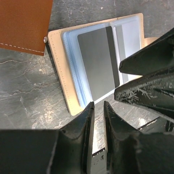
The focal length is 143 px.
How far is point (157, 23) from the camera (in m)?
0.26
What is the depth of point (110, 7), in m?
0.18
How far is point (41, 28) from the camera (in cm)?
12.9
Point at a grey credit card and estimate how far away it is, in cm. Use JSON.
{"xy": [95, 65], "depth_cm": 18.2}
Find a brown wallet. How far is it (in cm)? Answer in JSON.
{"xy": [15, 21], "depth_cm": 11.4}
